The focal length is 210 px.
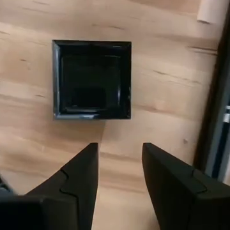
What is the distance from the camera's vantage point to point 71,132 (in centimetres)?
17.8

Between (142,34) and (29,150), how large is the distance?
14.1 cm

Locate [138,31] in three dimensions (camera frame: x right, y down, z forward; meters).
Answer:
(0.021, -0.073, 0.182)

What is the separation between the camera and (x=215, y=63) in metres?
0.196

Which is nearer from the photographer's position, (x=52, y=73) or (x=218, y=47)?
(x=52, y=73)

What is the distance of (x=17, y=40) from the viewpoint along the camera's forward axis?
166mm

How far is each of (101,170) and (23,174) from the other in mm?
67

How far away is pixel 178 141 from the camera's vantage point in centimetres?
19.5

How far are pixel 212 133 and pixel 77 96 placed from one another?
12.2 cm

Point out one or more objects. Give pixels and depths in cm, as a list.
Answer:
- small square black plate [91, 80]: 17.6 cm

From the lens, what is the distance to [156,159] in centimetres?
8.5

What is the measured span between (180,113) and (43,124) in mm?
123

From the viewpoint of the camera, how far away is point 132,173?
19.0 cm

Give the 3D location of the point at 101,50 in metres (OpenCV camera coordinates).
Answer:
(-0.011, -0.053, 0.169)

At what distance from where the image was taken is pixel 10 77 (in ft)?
0.546

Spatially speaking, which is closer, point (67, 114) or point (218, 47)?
point (67, 114)

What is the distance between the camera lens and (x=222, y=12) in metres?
0.195
